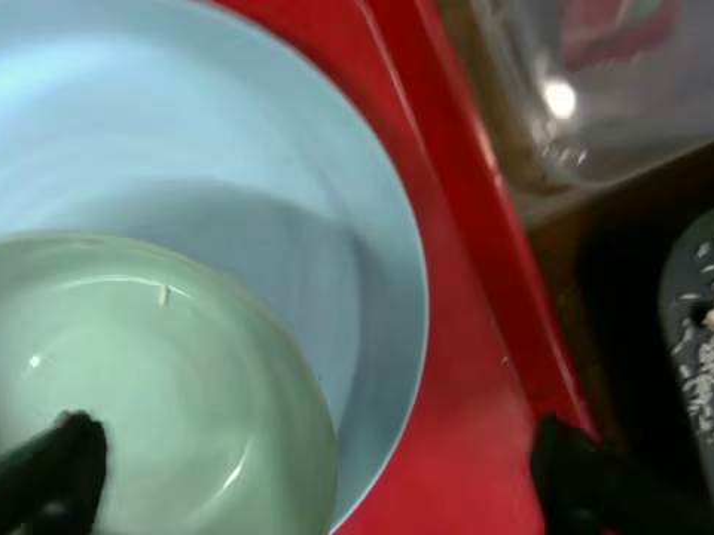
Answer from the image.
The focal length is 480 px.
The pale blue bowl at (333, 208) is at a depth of 14.7 cm.
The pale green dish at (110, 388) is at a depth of 14.0 cm.
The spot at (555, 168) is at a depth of 17.5 cm.
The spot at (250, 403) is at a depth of 15.3 cm.
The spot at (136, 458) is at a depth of 14.4 cm.
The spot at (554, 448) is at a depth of 8.8 cm.
